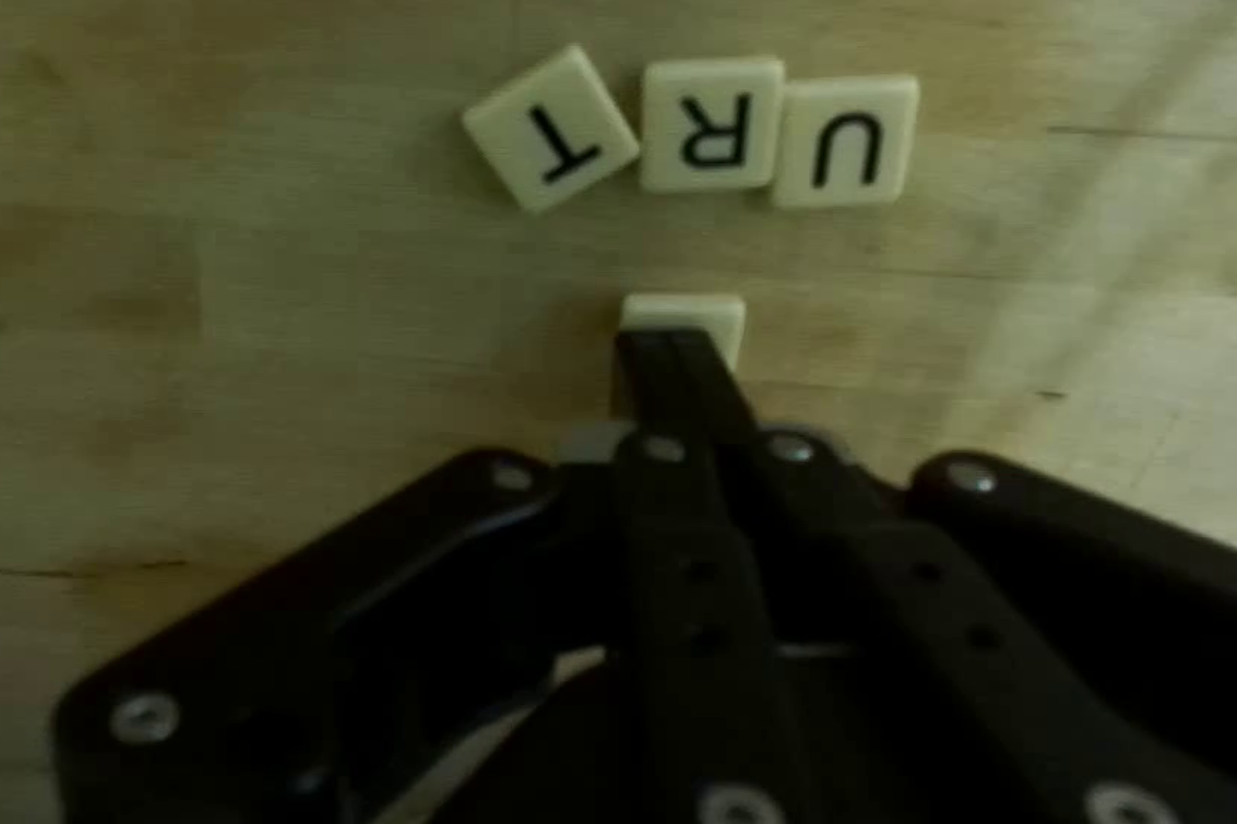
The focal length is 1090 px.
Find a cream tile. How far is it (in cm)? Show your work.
Position in the image: (700, 309)
Opposite edges: (621, 311), (745, 336)
Size in pixels = √((745 - 621)² + (336 - 311)²) = 126 px
True size ≈ 2.1 cm
Distance = focal length × true size / size in pixels = 1090 × 2.1 / 126 = 18.2 cm
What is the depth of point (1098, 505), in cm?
11.5
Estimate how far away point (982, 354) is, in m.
0.178
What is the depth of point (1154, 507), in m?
0.198
